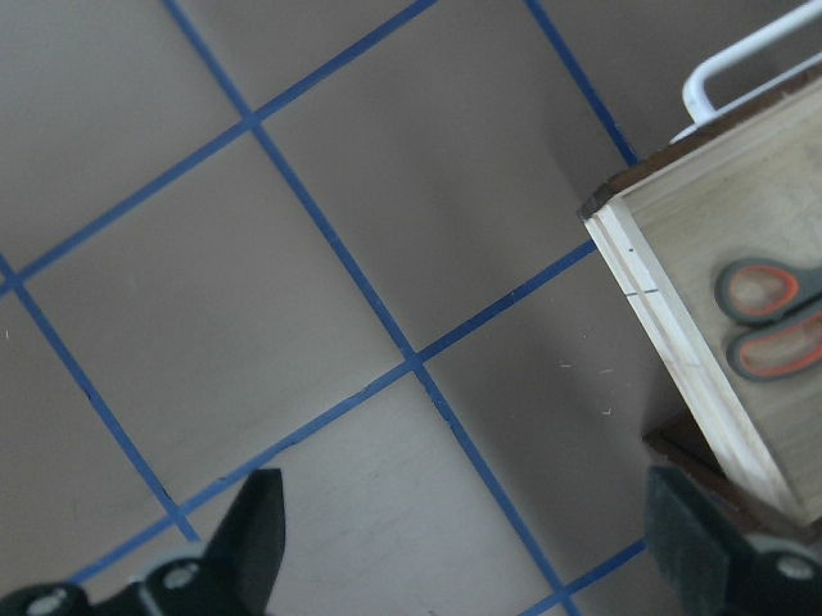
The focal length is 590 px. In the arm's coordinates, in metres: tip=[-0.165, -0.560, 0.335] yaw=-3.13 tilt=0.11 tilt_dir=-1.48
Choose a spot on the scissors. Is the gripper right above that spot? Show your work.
Scissors: pixel (772, 295)
Where the gripper would land: (433, 380)
Offset right in the image ≈ 0.210 m
Offset up in the image ≈ 0.066 m
Image right, in the arm's axes = (cos(yaw), sin(yaw)) = (cos(-3.13), sin(-3.13)) = (-1.000, -0.012)
Image up, in the arm's axes = (-sin(yaw), cos(yaw)) = (0.012, -1.000)
Move = offset right × image right + offset up × image up = 0.210 × (-1.000, -0.012) + 0.066 × (0.012, -1.000) = (-0.209, -0.069) m
New position = tip + move = (-0.165, -0.560) + (-0.209, -0.069) = (-0.374, -0.629) m
Length of the move = √((-0.209)² + (-0.069)²) = 0.220 m
Lined up (within 0.02 m)? 0.220 ≥ 0.02, so no
